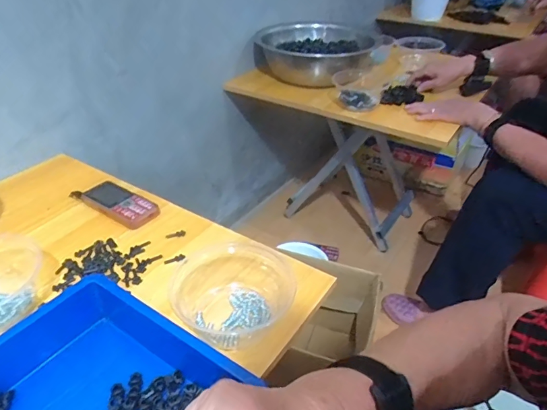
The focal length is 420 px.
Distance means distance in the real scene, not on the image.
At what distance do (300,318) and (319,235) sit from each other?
96.0 centimetres

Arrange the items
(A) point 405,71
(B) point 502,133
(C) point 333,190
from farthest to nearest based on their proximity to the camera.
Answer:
1. (C) point 333,190
2. (A) point 405,71
3. (B) point 502,133

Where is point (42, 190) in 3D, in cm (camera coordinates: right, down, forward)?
(-39.9, -2.4, 71.1)

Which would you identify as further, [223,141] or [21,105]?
[223,141]

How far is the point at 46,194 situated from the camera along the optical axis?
703mm

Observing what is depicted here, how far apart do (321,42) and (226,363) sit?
1158 mm

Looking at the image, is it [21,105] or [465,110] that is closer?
[21,105]

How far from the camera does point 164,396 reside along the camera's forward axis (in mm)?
400

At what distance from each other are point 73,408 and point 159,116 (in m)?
0.77

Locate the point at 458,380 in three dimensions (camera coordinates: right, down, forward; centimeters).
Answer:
(14.0, 13.3, 32.2)

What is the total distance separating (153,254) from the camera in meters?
0.58

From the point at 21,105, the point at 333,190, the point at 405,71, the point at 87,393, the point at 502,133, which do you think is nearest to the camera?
the point at 87,393

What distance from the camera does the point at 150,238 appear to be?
60.7 cm

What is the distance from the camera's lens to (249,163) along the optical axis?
1.45 meters

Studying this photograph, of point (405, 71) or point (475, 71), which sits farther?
point (405, 71)

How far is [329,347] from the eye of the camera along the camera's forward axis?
1105 mm

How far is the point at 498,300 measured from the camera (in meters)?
0.37

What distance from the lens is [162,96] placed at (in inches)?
39.85

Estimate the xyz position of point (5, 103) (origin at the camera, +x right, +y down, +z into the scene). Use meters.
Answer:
(-0.454, -0.172, 0.701)

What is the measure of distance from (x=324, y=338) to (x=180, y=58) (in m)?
0.79

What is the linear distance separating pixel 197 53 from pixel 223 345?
0.80 metres

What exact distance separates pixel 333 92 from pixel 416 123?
8.55 inches

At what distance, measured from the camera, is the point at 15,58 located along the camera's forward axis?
2.227 feet
